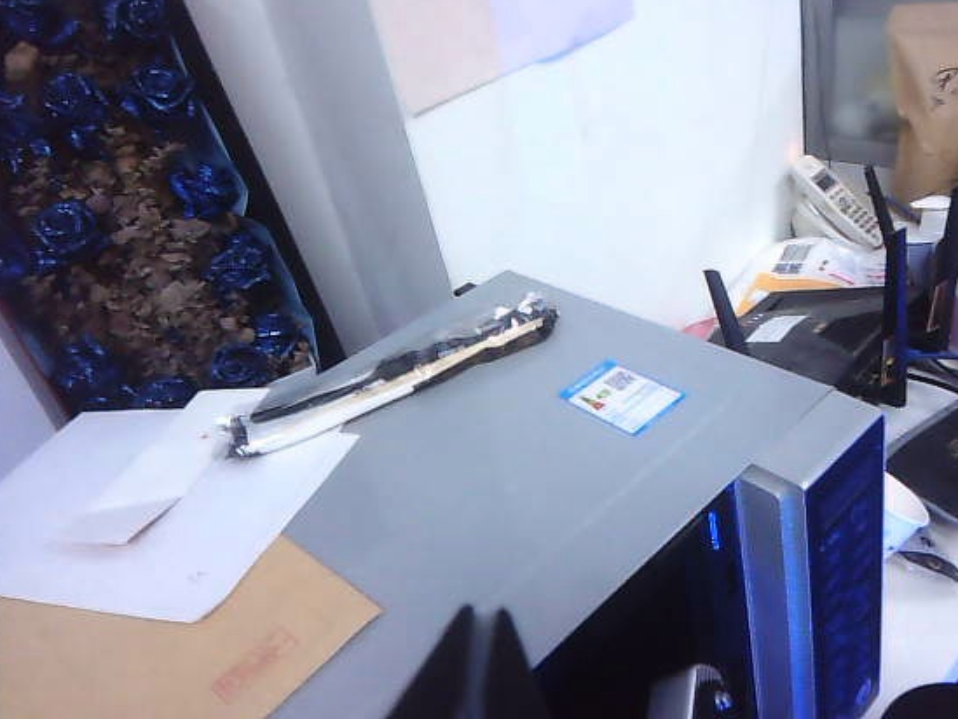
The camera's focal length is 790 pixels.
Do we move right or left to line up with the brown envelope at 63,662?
Left.
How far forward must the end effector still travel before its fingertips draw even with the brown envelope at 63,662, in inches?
6.5 inches.
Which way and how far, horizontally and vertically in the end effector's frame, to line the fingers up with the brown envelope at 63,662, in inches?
8.5 inches to the left, then 9.2 inches down.
